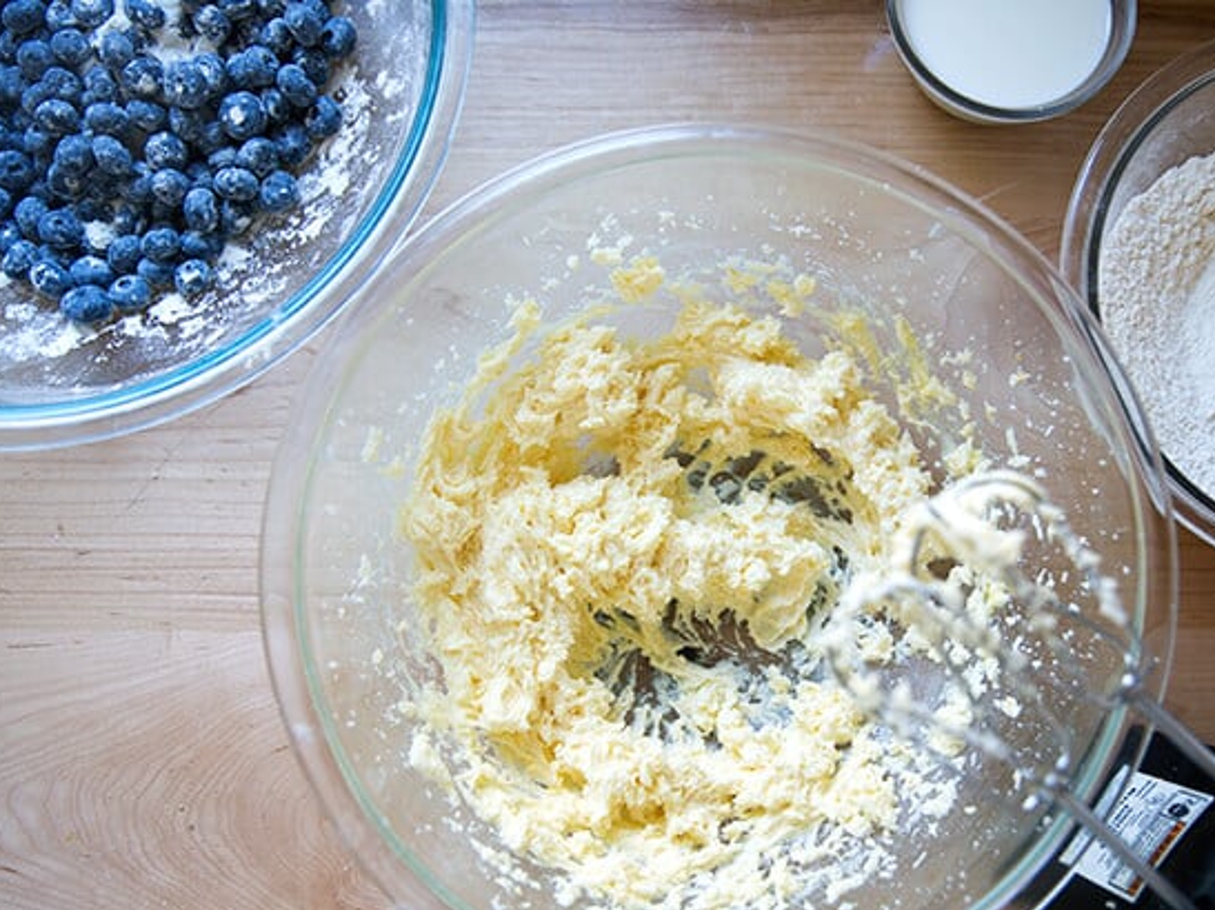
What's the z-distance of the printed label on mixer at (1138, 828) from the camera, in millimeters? 610 mm
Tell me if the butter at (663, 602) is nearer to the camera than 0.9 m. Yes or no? Yes
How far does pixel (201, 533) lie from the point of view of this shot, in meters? 0.665 m
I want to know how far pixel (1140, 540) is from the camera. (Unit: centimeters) 60.3 cm
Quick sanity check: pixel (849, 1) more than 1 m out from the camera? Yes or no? No
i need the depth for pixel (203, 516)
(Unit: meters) 0.665 m
